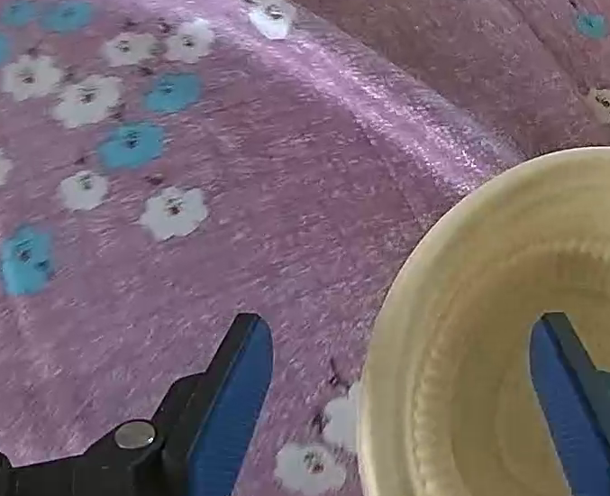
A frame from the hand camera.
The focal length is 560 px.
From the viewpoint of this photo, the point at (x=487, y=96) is one hundred ninety-nine millimetres away.
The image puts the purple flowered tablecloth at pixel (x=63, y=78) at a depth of one hundred ninety-four millimetres.
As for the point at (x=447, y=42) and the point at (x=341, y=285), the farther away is the point at (x=447, y=42).
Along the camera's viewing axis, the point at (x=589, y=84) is two hundred six millimetres out.
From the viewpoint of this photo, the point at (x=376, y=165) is one hundred eighty-eight millimetres away.
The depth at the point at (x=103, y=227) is one hundred seventy-six millimetres.
